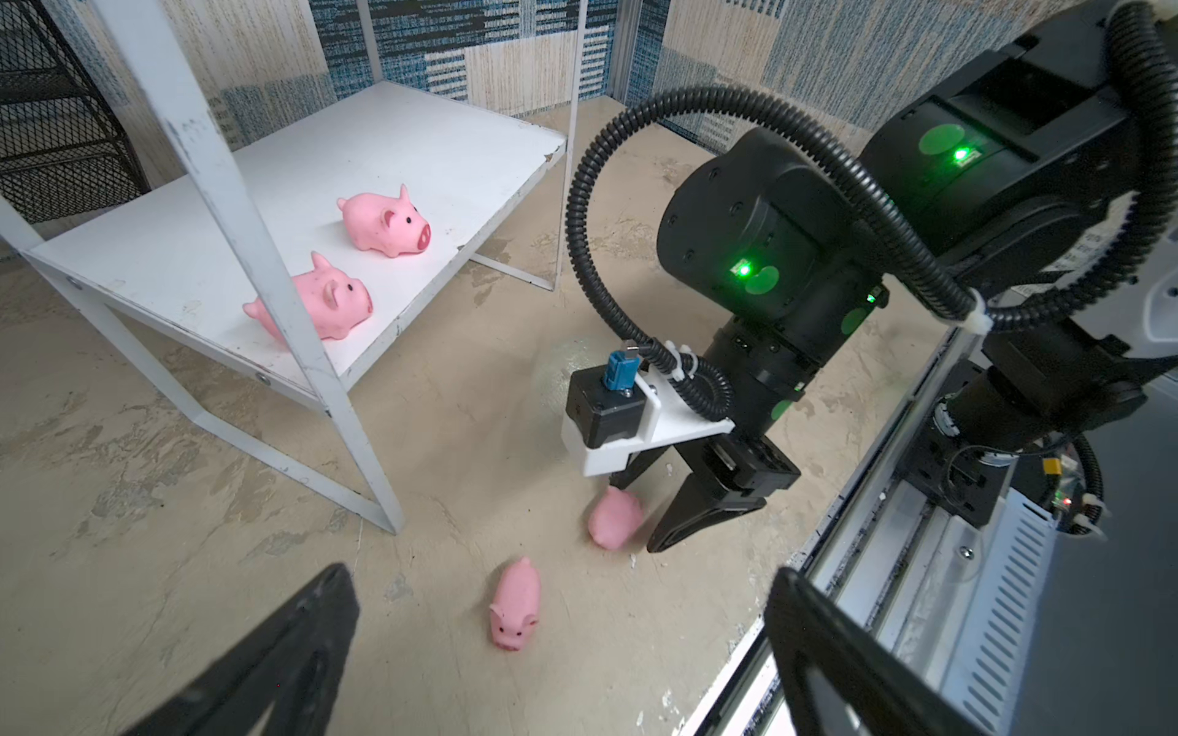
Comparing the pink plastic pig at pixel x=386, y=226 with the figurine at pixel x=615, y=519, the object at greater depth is the figurine.
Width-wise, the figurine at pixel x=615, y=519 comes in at 3.4 centimeters.
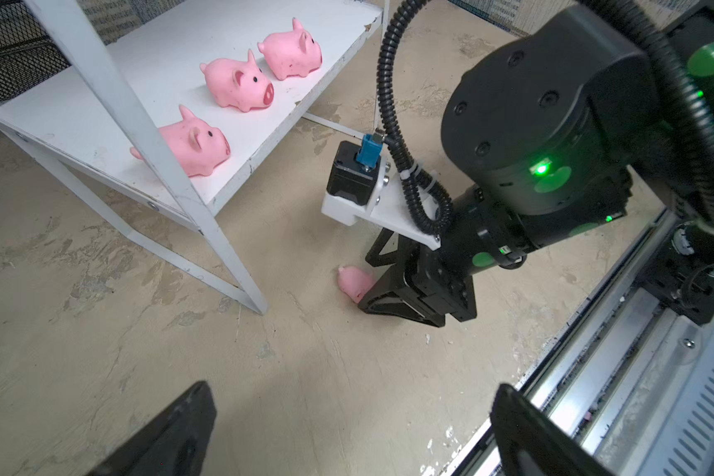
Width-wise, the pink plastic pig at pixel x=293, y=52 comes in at 4.0 centimeters.
